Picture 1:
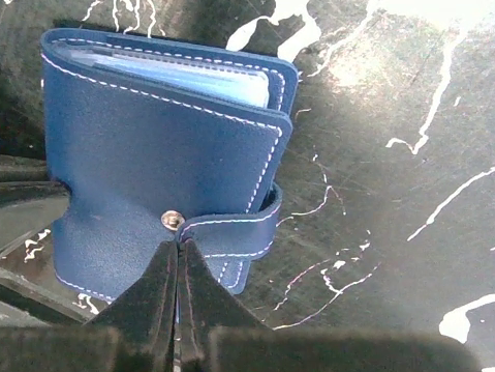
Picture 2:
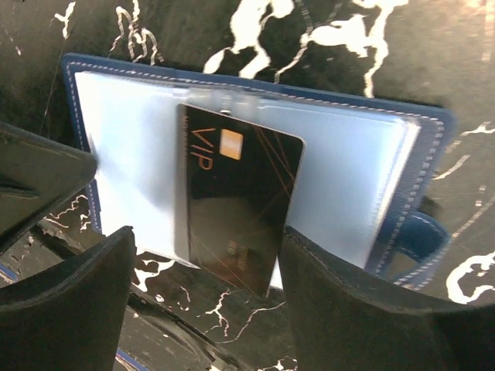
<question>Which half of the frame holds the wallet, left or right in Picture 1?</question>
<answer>Left</answer>
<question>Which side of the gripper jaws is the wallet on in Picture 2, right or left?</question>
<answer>Right</answer>
